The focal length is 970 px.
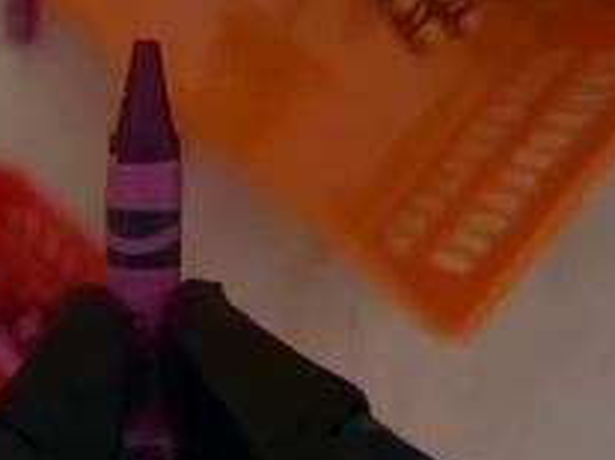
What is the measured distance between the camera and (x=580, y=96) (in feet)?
0.929

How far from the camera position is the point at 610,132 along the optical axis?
0.267 meters

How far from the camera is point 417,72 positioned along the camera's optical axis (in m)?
0.306

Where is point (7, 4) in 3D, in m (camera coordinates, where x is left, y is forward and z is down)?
(0.084, 0.260, -0.064)

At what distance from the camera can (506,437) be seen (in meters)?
0.332

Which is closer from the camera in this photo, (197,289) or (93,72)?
(197,289)

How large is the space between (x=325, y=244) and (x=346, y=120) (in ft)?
0.125

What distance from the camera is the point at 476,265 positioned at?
26.5 centimetres

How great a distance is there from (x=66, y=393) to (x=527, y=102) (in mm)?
243

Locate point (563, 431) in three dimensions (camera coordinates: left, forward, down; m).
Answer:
(-0.077, 0.339, 0.063)

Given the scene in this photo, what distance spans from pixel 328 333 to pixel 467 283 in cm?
5.8

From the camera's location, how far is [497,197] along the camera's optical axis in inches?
10.93

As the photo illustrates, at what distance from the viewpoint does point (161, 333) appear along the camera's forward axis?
3.63 inches

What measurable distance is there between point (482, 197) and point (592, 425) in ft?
0.335

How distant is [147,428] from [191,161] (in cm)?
19.6

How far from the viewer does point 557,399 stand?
0.337 meters

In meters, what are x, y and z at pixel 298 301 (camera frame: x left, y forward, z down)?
(0.004, 0.301, 0.021)

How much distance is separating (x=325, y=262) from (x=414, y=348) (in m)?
0.040

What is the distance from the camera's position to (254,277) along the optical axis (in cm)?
29.5
